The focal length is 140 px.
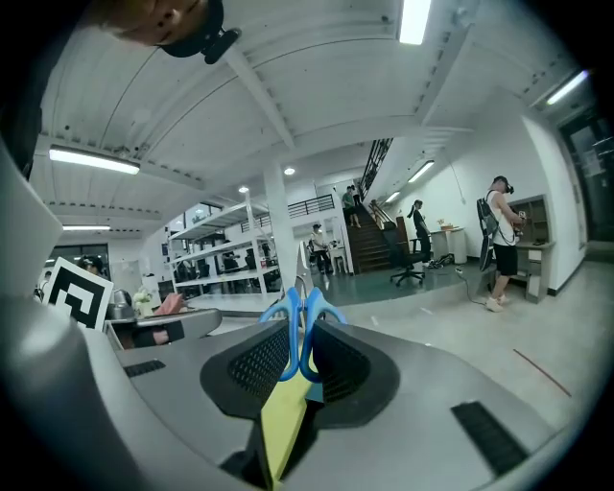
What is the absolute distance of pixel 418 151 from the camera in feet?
7.350

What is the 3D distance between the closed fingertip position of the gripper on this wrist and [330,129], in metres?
2.394

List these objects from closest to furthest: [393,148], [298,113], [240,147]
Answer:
[298,113], [240,147], [393,148]

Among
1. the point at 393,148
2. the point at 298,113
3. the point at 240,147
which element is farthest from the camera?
the point at 393,148

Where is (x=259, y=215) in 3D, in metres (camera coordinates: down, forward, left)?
(-0.478, 2.121, 0.683)

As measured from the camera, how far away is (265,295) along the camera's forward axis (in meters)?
1.563

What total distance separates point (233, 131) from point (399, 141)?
2.823 m

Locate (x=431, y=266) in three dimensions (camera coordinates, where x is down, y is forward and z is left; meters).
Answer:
(0.416, 2.443, -2.682)

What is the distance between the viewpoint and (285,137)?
163.1cm

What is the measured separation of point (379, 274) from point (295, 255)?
6.739 ft

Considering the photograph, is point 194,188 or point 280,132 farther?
point 194,188

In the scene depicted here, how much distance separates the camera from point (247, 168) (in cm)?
205.4

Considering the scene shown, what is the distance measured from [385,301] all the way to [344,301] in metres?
0.571

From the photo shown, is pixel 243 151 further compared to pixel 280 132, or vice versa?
pixel 243 151

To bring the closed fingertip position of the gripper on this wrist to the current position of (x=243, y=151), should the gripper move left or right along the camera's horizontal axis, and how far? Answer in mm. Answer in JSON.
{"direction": "left", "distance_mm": 925}

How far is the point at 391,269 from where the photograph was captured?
3032mm

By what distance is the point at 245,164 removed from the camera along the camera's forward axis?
2.057 m

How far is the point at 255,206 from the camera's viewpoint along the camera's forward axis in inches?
68.76

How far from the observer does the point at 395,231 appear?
7.788ft

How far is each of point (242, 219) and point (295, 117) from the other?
5.188ft

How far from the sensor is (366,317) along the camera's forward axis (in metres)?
1.749

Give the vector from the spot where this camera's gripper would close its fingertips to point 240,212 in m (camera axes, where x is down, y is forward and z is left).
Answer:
(-0.491, 1.627, 0.813)

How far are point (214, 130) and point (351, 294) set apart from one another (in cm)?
304.2

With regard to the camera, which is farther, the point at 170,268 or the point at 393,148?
the point at 393,148

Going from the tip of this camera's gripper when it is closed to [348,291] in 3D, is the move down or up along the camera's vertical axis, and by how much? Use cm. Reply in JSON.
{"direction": "down", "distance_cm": 73.3}

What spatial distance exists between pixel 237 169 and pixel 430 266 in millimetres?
4169

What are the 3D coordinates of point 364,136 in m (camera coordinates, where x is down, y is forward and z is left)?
(-1.546, 1.648, -0.843)
